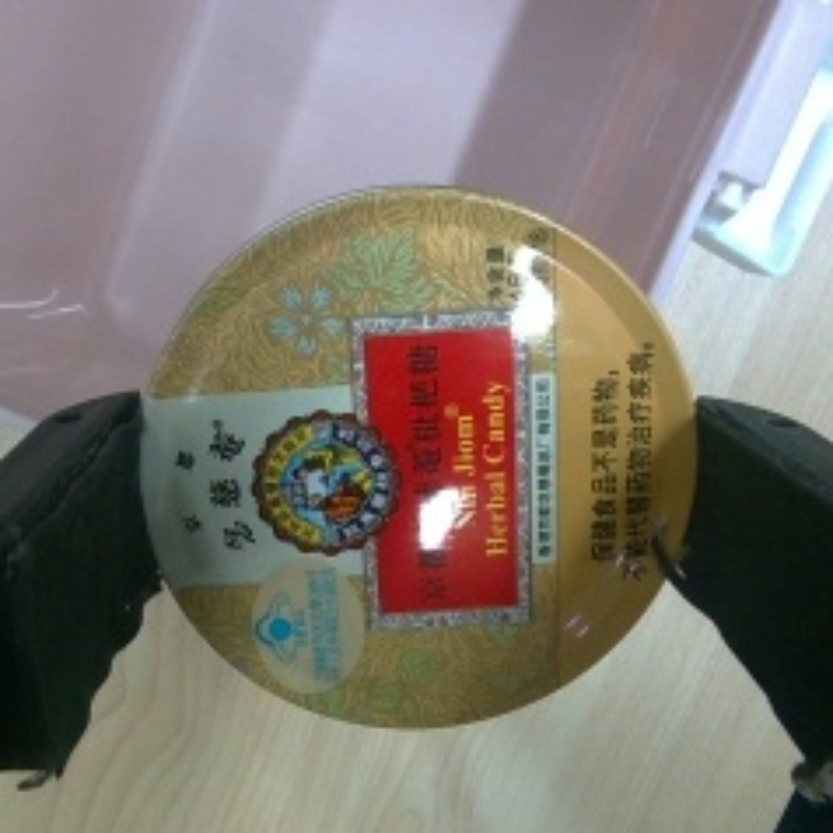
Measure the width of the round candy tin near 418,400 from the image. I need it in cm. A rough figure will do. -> 7
